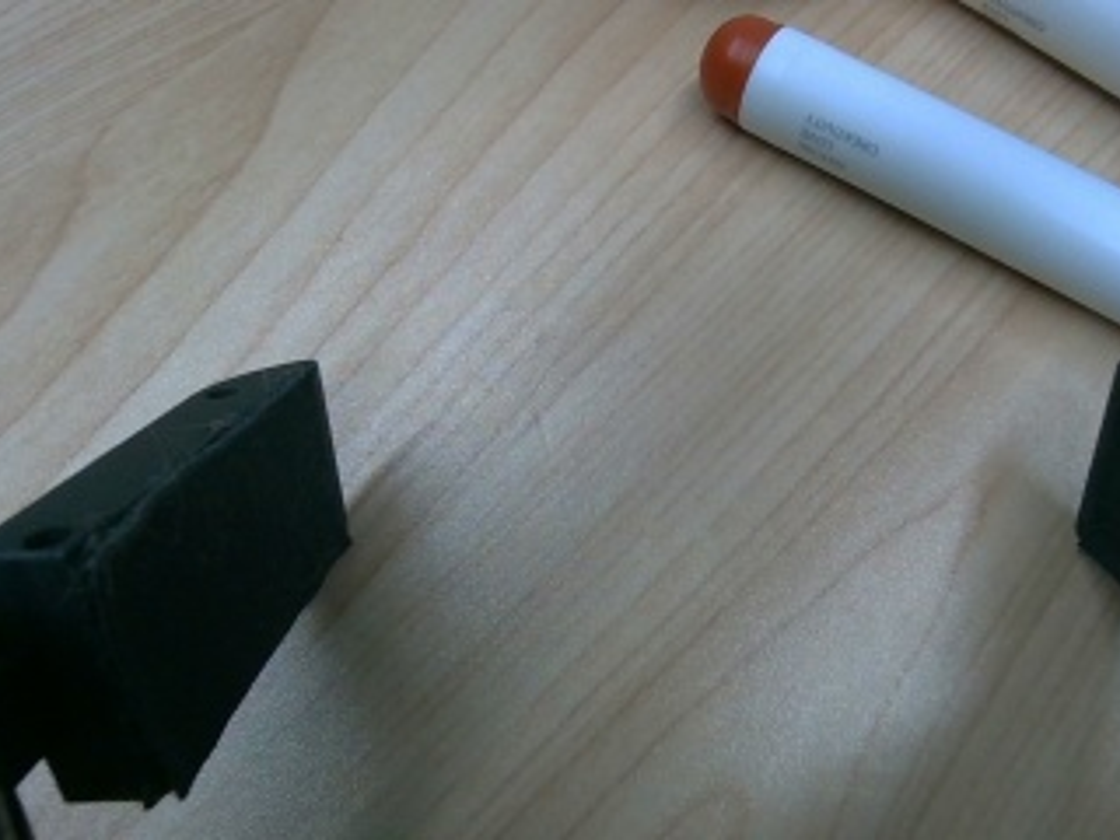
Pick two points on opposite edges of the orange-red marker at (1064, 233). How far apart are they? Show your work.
Real size ~ 1.4 cm
Endpoints: (1044, 279), (1091, 177)
Apparent size = sqrt((1091 - 1044)**2 + (279 - 177)**2) = 112 px
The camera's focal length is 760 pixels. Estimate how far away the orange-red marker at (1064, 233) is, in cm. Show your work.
Depth = focal length * real size / apparent size = 760 * 1.4 / 112 = 9.5 cm
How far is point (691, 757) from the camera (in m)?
0.085
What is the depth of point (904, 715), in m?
0.087
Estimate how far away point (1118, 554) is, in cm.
8.0
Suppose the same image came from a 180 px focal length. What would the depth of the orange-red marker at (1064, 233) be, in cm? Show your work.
Depth = focal length * real size / apparent size = 180 * 1.4 / 112 = 2.2 cm
